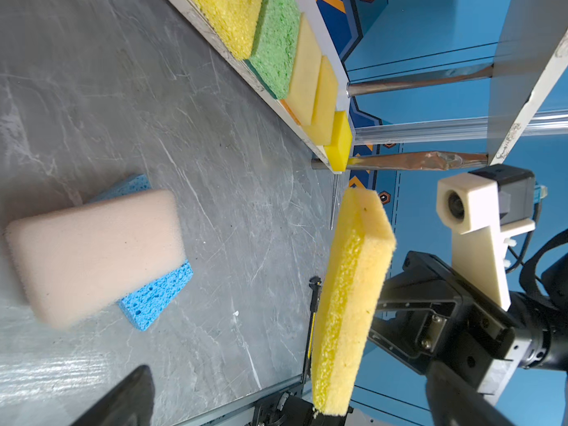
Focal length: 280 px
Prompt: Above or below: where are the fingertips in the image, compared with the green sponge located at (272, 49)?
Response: Below

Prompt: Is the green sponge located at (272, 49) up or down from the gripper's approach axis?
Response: up

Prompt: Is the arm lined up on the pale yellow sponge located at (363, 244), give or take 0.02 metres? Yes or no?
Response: No

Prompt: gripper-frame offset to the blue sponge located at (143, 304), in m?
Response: left by 0.14 / down by 0.10 / forward by 0.14

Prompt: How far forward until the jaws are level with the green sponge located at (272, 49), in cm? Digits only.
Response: 29

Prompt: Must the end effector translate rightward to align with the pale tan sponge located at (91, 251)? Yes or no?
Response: No

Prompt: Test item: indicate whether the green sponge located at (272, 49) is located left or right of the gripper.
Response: left

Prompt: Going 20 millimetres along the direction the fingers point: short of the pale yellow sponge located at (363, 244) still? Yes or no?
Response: Yes

